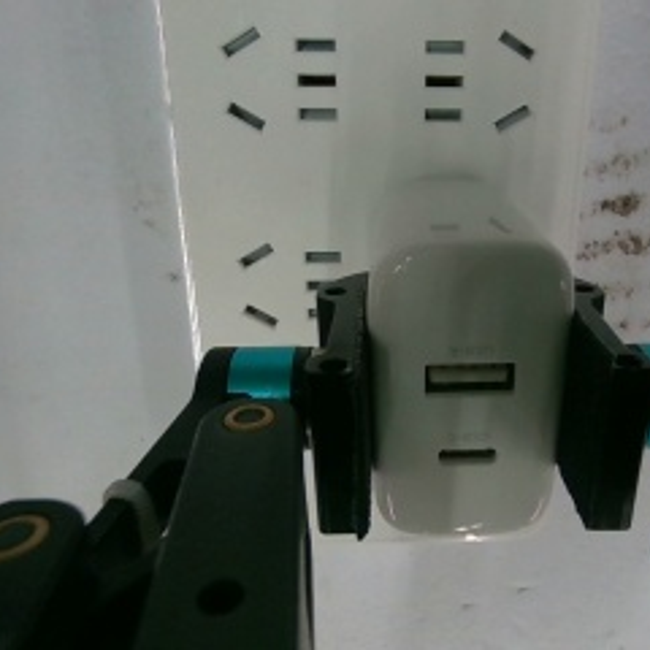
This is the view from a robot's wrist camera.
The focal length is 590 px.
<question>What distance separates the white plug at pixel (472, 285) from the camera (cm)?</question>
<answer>8.7 centimetres</answer>
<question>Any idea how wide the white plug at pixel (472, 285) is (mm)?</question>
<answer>29 millimetres</answer>
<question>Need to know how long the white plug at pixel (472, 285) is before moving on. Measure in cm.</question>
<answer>7.1 centimetres</answer>
